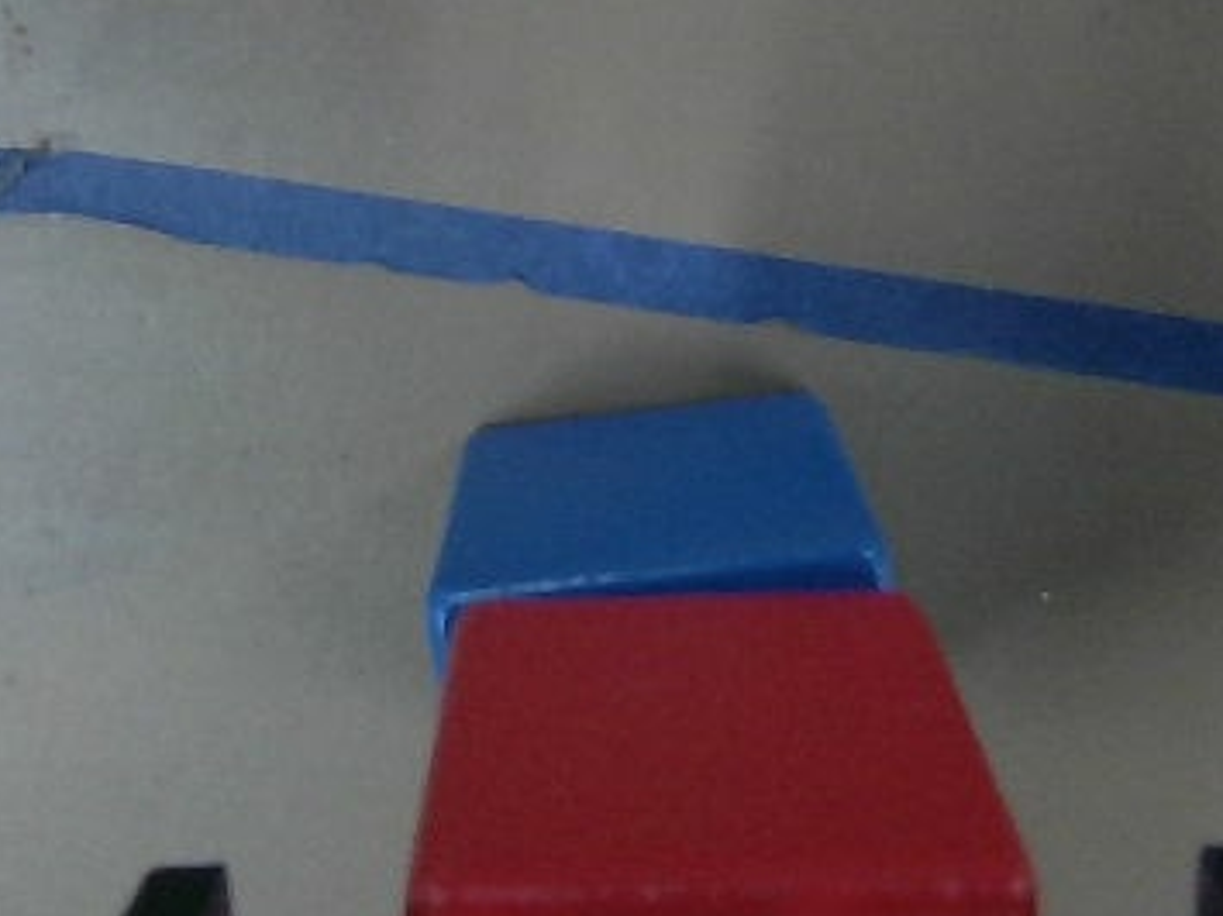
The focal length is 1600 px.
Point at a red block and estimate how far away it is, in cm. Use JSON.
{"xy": [721, 876], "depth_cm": 12.0}
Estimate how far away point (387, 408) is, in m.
0.214
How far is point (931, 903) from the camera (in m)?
0.118
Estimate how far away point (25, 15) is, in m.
0.199
